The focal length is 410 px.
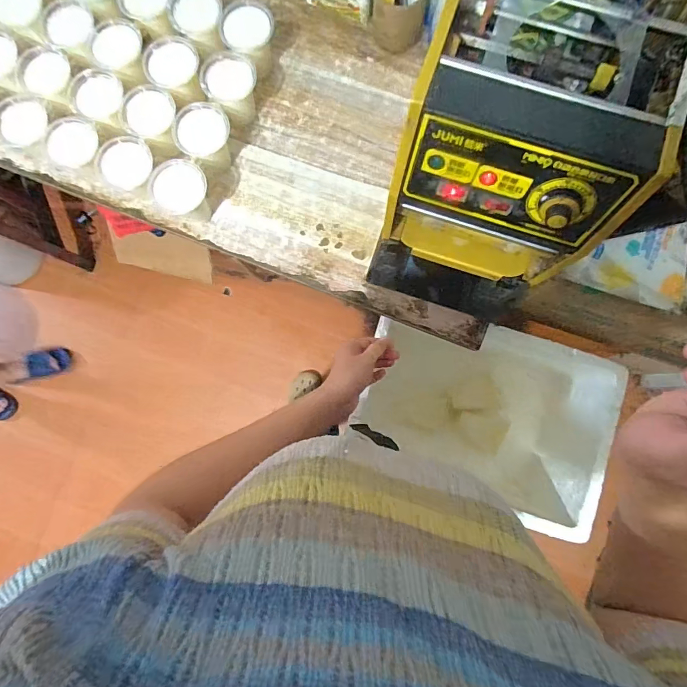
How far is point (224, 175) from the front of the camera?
2.423 feet

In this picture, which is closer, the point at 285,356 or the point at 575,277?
the point at 575,277

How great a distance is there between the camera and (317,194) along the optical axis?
2.411 ft

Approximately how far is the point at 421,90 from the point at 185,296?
1.247 metres

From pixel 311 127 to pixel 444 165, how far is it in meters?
0.458

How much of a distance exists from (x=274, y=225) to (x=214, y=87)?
0.234 metres

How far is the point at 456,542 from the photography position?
0.882 ft

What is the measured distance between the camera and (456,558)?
257 mm

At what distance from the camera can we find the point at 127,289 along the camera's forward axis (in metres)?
1.425

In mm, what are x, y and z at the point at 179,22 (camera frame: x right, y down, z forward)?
(-273, -533, 681)

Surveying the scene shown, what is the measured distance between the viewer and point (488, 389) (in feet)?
2.811

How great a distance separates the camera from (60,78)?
2.208 feet

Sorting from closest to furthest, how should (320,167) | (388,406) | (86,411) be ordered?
1. (320,167)
2. (388,406)
3. (86,411)

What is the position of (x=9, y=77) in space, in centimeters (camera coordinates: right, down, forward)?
(-57.7, -46.1, 70.8)

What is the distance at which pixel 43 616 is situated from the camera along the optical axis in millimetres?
192

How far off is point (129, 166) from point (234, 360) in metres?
0.917

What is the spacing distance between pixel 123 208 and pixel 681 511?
85.9cm

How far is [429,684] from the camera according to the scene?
18.1 centimetres

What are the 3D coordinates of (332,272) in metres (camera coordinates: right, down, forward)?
(-0.019, -0.125, 0.719)

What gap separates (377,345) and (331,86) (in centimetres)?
53.4

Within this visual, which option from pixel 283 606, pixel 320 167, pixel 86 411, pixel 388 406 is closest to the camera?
pixel 283 606

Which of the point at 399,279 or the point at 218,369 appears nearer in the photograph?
the point at 399,279

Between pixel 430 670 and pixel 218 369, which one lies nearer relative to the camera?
pixel 430 670
